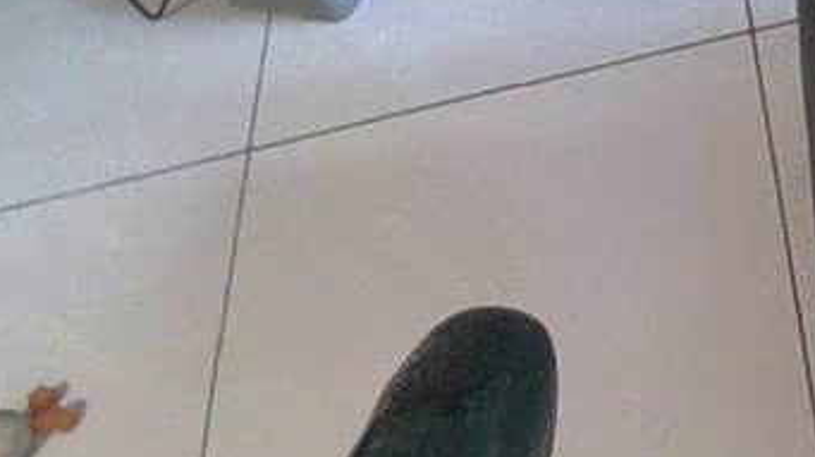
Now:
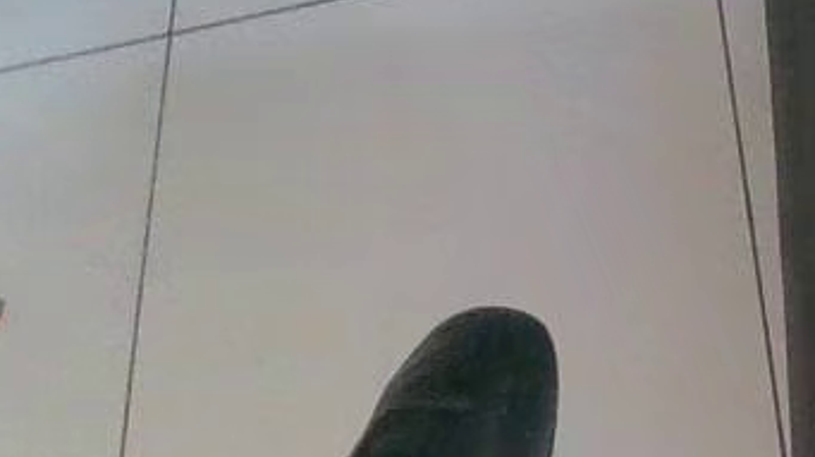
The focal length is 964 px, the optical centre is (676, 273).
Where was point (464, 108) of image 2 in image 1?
[522, 215]
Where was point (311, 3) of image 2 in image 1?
[380, 119]
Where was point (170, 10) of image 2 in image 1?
[250, 128]
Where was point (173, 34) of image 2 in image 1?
[251, 150]
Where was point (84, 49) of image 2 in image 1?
[170, 165]
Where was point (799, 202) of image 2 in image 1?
out of view
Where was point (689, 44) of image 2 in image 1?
[737, 149]
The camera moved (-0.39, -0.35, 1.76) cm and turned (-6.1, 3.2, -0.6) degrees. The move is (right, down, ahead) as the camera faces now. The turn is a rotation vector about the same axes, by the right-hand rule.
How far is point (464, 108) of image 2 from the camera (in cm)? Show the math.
Same point in image 1: (522, 215)
Lens distortion: small
Corrected for the turn = (522, 215) rotated by (6.1, -3.2, 0.6) degrees = (465, 108)
Disparity in x = 465 − 464 = 1 px, too small to triangulate
Depth by eye ≈ 92.0 cm
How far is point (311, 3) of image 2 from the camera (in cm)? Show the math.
Same point in image 1: (380, 119)
Lens distortion: small
Corrected for the turn = (380, 119) rotated by (6.1, -3.2, 0.6) degrees = (314, 4)
Disparity in x = 314 − 311 = 3 px, too small to triangulate
Depth by eye ≈ 100.2 cm
